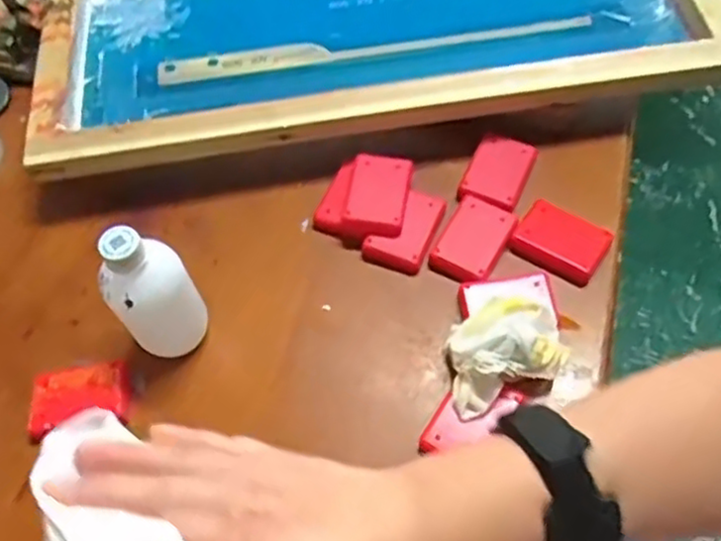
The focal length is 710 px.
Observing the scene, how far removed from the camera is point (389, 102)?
2.264 feet

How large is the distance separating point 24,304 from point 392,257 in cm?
34.6

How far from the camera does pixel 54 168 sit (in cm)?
68.1

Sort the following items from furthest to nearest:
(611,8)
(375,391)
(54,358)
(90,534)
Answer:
(611,8)
(54,358)
(375,391)
(90,534)

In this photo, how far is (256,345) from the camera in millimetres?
618

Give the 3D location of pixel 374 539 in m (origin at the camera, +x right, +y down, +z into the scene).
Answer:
(0.006, 0.107, 0.284)

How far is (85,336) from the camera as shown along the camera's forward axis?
66.3 centimetres

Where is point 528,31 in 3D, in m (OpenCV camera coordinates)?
(0.182, -0.260, 0.771)

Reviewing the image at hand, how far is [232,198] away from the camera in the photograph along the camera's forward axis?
0.71 metres

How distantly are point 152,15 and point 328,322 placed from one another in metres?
0.42

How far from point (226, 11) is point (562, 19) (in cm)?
37.0

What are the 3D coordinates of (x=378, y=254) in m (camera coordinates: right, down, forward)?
(0.017, -0.015, 0.655)

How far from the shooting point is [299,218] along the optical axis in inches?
27.39

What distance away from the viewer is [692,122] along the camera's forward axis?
5.401ft

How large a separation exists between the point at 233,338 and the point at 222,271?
63mm

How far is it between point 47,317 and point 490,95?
46.7 cm

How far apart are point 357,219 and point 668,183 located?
1.12 meters

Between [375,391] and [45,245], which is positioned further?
[45,245]

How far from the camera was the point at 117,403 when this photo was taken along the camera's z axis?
0.60 m

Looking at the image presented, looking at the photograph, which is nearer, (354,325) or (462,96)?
(354,325)

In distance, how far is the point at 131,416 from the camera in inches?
23.64

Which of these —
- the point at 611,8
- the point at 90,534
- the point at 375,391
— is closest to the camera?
the point at 90,534

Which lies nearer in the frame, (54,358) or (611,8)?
(54,358)
